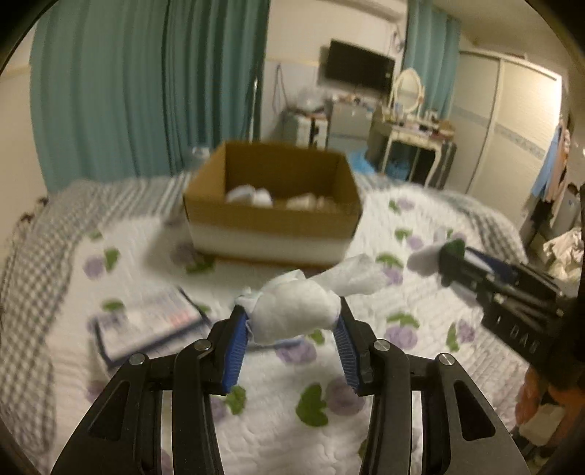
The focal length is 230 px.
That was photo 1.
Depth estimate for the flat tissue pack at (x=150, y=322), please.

about 17.0 cm

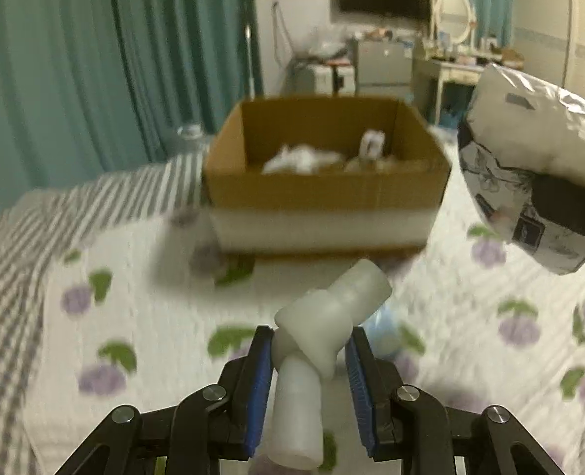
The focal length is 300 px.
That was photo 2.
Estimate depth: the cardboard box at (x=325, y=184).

about 23.3 cm

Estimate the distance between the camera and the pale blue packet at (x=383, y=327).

about 24.1 cm

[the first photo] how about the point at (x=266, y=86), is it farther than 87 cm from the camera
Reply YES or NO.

YES

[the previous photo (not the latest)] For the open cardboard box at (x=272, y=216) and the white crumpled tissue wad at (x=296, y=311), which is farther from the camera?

the open cardboard box

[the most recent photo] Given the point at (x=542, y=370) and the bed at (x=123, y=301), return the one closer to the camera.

the point at (x=542, y=370)

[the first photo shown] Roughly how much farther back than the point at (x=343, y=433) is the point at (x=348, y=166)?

about 18.2 cm

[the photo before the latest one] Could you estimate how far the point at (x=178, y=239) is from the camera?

about 32.4 cm

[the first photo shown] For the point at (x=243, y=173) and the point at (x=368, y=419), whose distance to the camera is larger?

the point at (x=243, y=173)

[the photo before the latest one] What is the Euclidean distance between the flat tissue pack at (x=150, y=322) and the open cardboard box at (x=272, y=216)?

about 17.1 cm

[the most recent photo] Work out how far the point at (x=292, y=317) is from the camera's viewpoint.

about 10.8 cm

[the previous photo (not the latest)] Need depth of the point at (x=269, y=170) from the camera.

about 39.9 cm

